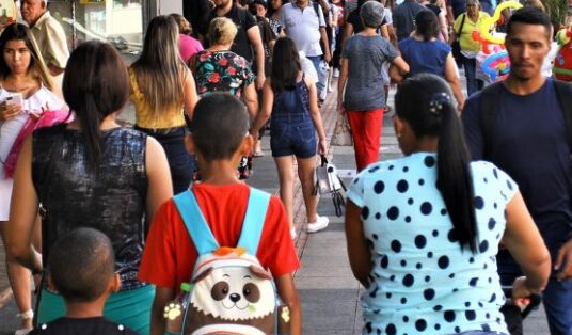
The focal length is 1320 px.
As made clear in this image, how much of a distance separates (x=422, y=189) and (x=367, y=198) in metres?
0.16

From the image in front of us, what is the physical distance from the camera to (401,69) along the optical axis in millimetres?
11223

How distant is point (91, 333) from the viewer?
3.65 metres

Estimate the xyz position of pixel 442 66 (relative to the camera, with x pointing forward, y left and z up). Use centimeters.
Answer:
(1242, -147, 95)

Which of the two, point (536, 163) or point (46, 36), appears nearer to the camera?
point (536, 163)

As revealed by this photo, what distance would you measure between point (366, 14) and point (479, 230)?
7539mm

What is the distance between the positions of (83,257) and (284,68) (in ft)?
20.6

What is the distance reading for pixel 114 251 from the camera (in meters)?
4.24

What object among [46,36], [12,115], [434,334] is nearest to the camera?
[434,334]

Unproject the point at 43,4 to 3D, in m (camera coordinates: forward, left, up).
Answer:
(8.60, 1.60, 1.07)

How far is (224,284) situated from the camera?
3.71 m

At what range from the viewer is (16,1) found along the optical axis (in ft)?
41.1

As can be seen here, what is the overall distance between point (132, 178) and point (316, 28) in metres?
13.8

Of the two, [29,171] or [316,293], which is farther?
[316,293]

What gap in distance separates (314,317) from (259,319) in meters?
4.25

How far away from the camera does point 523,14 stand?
17.0 ft

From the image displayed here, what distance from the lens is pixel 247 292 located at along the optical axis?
3722 mm

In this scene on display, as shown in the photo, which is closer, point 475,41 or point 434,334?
point 434,334

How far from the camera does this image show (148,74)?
772 centimetres

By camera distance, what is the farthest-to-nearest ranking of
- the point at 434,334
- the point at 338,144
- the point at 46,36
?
the point at 338,144
the point at 46,36
the point at 434,334

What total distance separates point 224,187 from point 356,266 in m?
0.45

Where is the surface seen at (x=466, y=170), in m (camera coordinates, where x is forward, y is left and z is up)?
(3.64, -0.50, -0.01)

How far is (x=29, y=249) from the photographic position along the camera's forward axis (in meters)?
4.39
